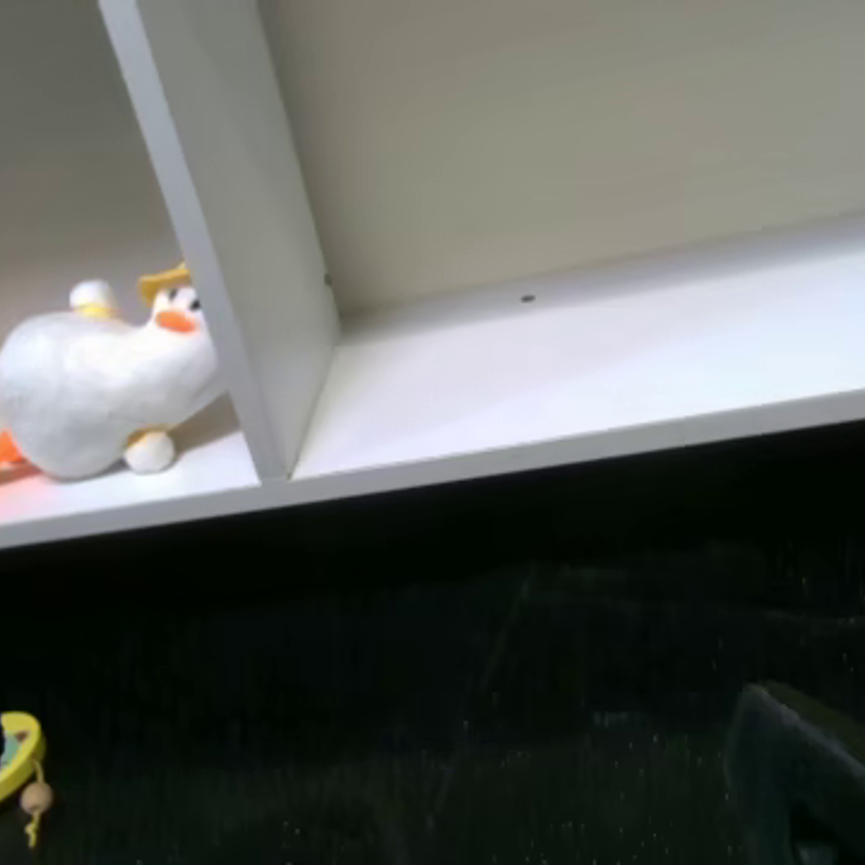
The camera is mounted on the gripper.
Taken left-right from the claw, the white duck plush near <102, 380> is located 4.8 in left.
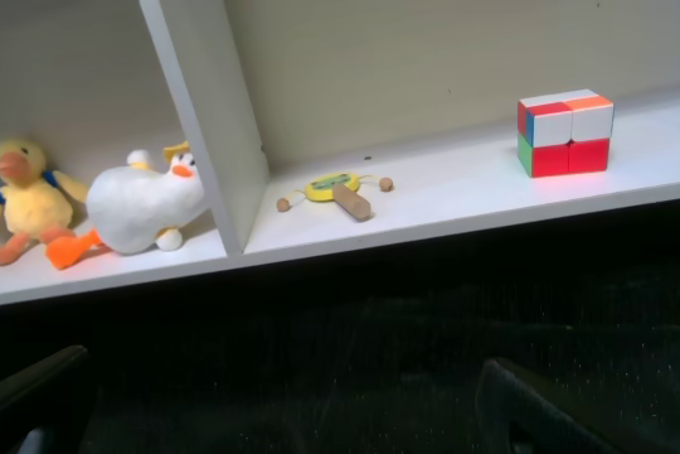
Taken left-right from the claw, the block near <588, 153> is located 8.6 in right.
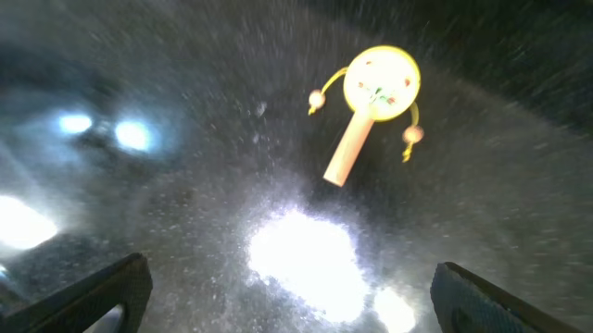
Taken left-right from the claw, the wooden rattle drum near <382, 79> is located 2.1 in right.
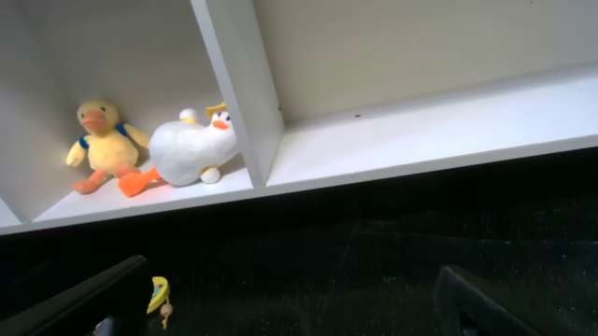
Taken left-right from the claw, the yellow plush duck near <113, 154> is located 10.5 in left.
